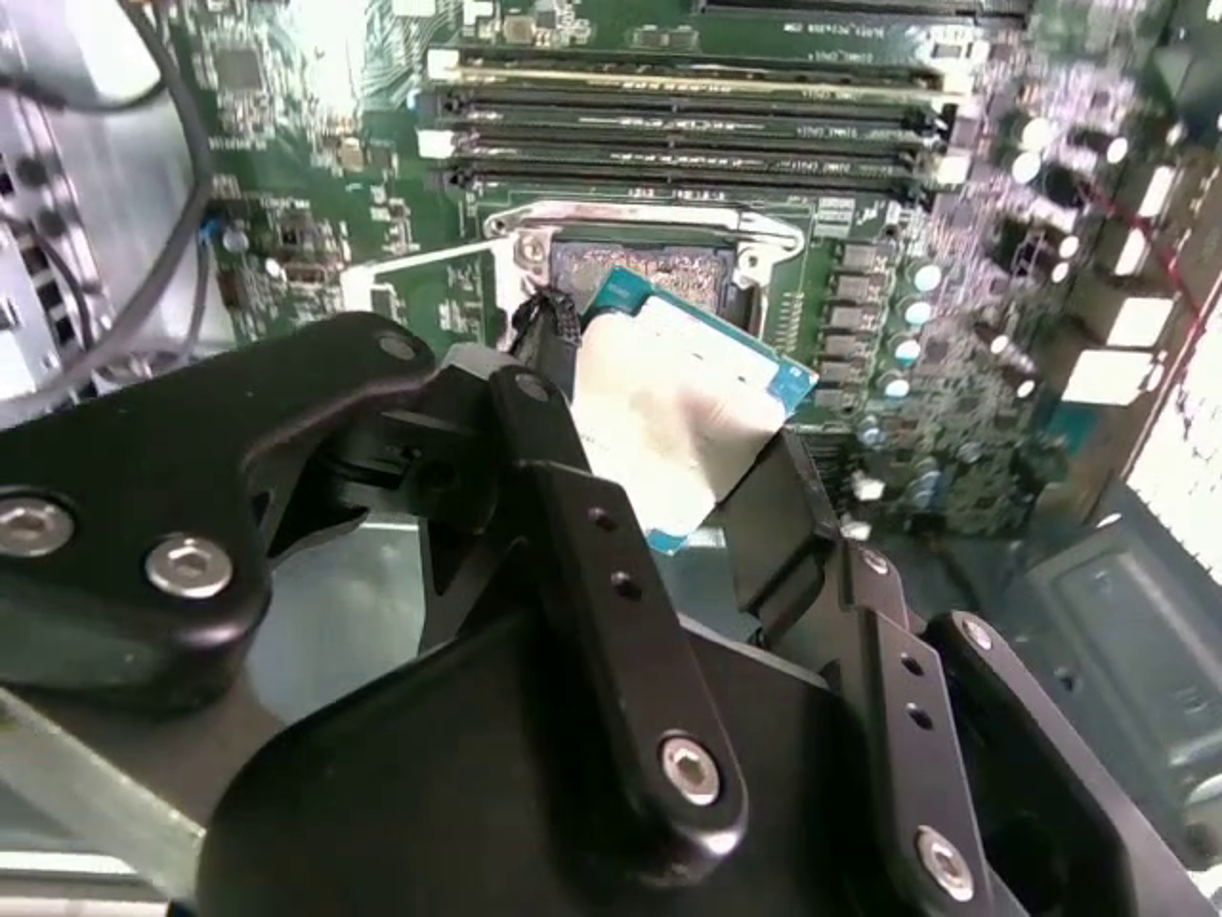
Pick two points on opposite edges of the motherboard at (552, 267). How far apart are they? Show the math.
Physical size ≈ 30.2 cm
Opposite edges: (220, 267), (1156, 267)
Apparent size = 1156 − 220 = 936 px
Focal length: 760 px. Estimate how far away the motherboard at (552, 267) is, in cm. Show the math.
Distance from the camera = focal length × physical size ÷ apparent size = 760 × 30.2 ÷ 936 = 24.5 cm
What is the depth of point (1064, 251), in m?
0.233
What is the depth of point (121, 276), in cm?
27.3
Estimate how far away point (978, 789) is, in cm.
10.3
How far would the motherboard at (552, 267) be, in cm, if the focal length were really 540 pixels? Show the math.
Distance from the camera = focal length × physical size ÷ apparent size = 540 × 30.2 ÷ 936 = 17.4 cm
